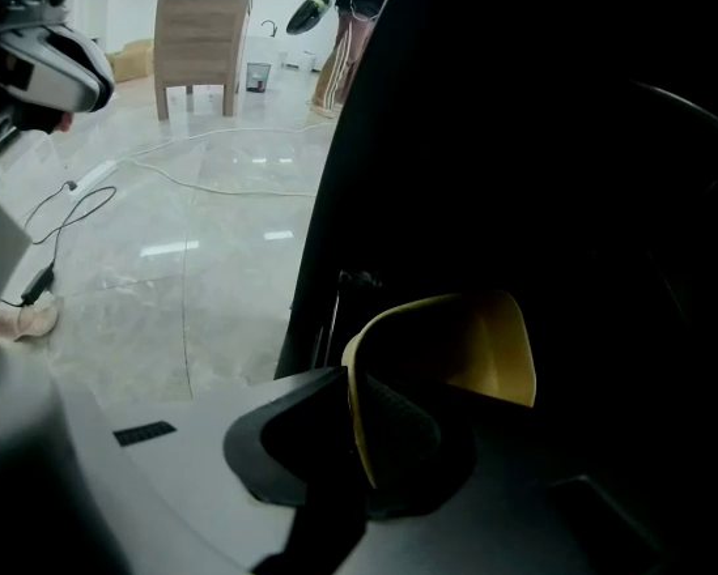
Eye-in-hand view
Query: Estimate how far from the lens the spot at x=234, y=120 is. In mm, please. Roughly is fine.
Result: 788
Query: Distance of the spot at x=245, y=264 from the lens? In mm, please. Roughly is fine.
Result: 432
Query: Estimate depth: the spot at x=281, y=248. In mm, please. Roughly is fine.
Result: 490
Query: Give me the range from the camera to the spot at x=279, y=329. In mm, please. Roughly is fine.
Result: 393
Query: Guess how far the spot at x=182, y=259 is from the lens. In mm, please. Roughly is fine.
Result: 375
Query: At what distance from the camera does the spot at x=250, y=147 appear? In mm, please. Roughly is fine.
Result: 688
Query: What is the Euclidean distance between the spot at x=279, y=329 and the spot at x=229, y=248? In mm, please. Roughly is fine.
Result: 244
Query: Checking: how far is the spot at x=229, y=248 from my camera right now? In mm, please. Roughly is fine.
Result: 435
